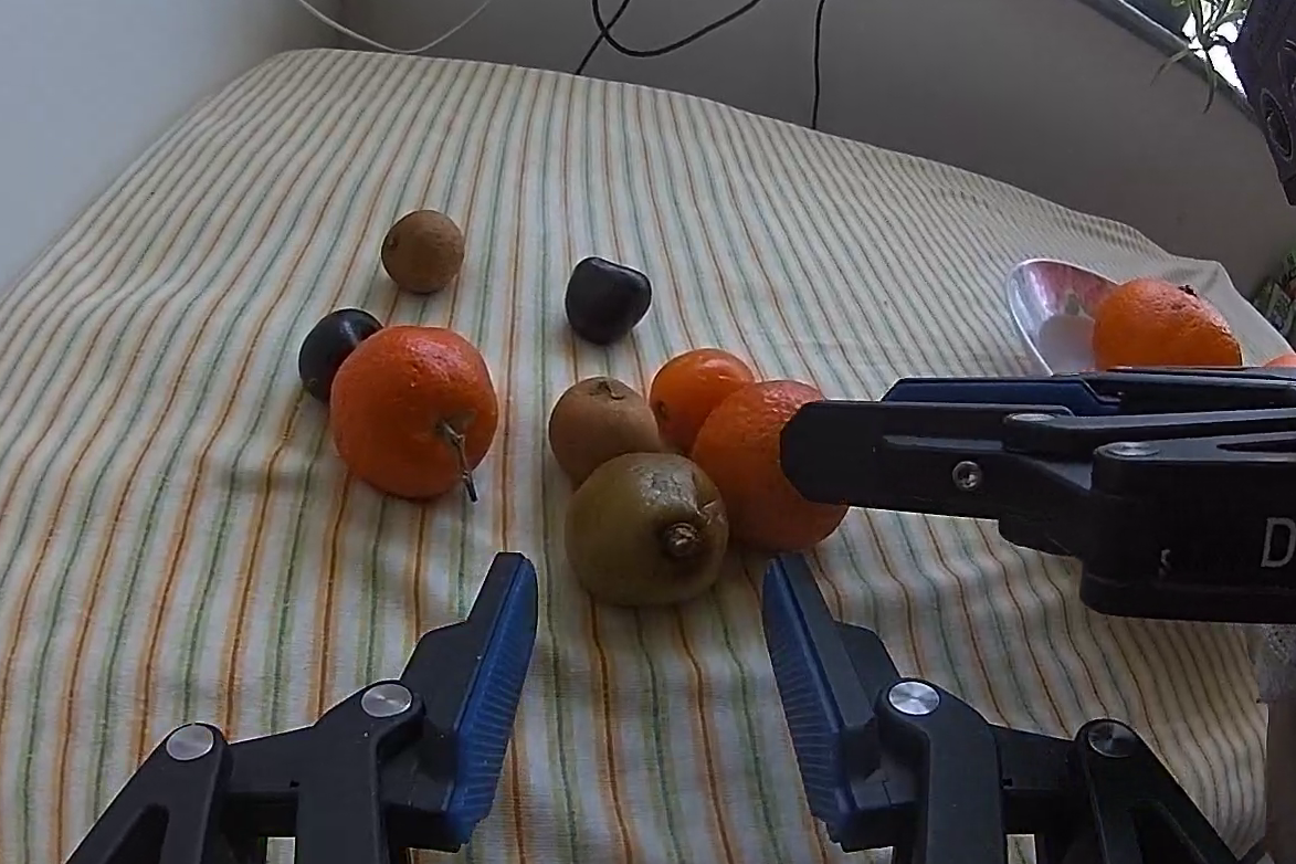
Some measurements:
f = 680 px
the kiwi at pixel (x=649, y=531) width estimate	3.2 cm
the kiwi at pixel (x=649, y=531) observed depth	12.3 cm
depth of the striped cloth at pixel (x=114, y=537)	11.4 cm
